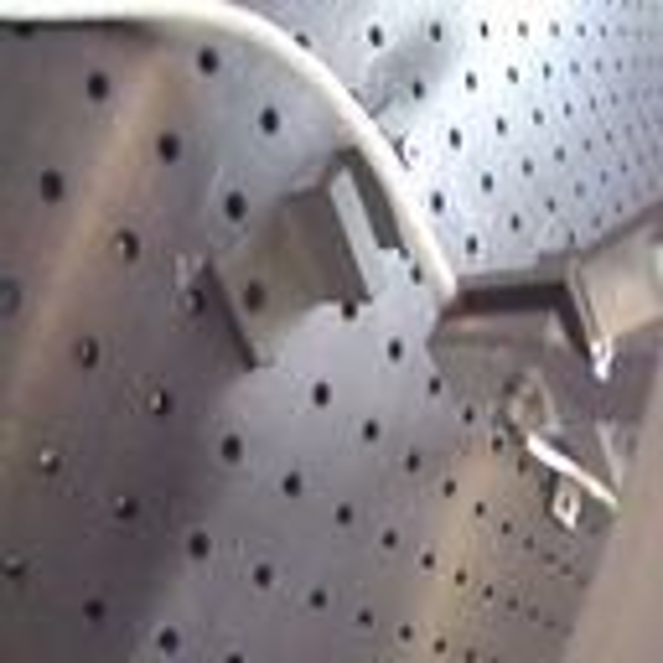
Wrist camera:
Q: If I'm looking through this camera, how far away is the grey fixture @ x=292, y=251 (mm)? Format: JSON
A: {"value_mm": 169}
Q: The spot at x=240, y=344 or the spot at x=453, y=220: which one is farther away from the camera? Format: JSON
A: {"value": "spot at x=453, y=220"}
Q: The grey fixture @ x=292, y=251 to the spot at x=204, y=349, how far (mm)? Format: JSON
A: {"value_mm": 36}
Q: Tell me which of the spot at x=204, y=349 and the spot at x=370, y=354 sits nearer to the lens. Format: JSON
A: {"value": "spot at x=204, y=349"}
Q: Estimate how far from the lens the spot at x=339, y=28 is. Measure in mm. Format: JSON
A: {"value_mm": 182}
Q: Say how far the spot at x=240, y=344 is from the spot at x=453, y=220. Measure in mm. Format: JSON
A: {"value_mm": 102}
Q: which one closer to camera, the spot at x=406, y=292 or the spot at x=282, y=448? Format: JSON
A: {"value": "spot at x=282, y=448"}
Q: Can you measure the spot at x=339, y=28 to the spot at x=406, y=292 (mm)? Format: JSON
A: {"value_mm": 77}
